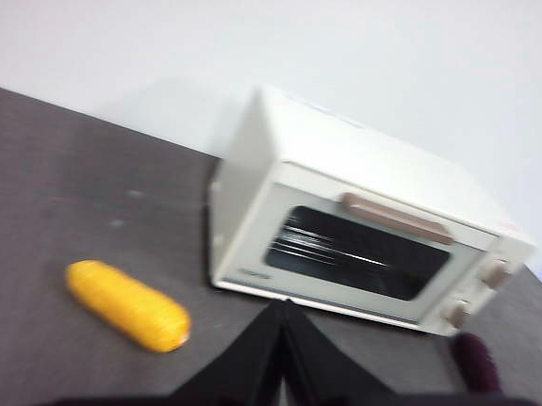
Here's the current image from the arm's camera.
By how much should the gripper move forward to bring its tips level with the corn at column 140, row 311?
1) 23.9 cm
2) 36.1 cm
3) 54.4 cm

1

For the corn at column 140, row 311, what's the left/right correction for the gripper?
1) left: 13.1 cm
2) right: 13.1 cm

1

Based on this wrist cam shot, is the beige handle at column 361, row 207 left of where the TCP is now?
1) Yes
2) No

2

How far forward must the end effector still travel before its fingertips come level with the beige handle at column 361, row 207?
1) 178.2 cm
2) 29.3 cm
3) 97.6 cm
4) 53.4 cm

2

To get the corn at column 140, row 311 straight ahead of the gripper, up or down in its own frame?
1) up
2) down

2

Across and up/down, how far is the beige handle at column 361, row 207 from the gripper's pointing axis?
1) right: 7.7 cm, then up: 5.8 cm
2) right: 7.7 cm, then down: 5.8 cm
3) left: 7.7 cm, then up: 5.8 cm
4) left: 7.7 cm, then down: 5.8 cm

2

